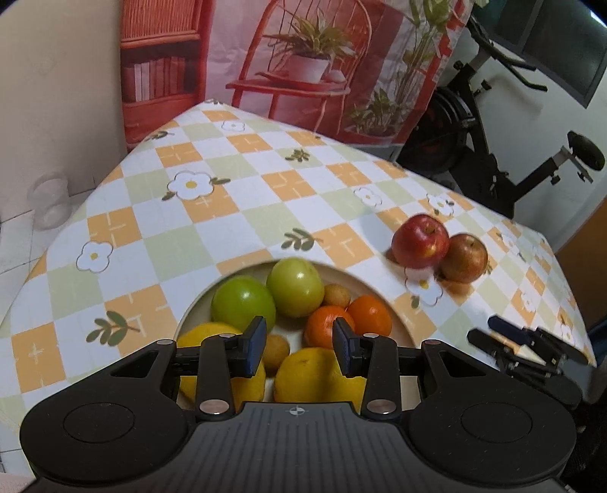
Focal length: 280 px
1. Determine whether the spot at (x=234, y=429) is positioned at a distance of less than 3 in from the camera. Write 1 for yes and 0 for no.
1
2. Determine whether the spot at (x=227, y=402) is positioned at a distance of less than 1 in from the camera. Write 1 for yes and 0 for no.
0
3. Determine whether the spot at (x=287, y=190) is positioned at a distance of less than 8.4 in from the camera. Write 1 for yes and 0 for no.
0
4. Determine whether the spot at (x=116, y=297) is positioned at a distance of less than 5.7 in from the camera. Write 1 for yes and 0 for no.
0
5. Determine whether the spot at (x=94, y=135) is positioned at a distance of less than 70 in from the camera. Write 1 for yes and 0 for no.
1
